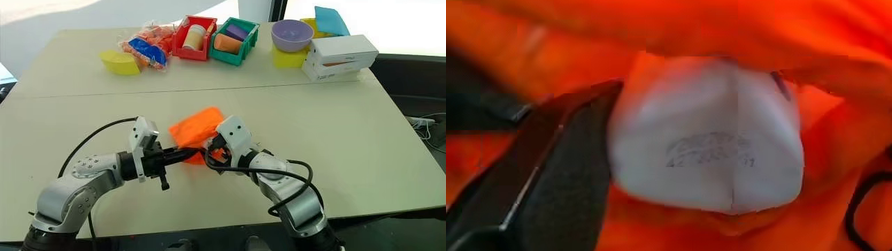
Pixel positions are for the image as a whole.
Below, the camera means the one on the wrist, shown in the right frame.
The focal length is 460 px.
**Do you know how wide the white tube @ (705, 144) is (centimetres)?**
3.9

